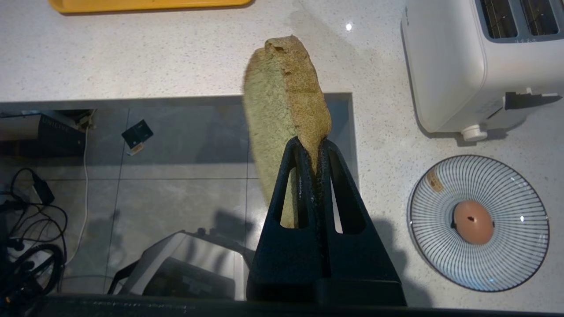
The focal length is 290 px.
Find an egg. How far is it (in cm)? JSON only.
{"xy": [473, 218], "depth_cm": 36.6}
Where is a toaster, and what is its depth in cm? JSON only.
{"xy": [484, 44], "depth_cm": 29.6}
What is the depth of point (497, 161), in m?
0.396
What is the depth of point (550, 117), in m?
0.442
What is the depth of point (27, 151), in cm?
115.9
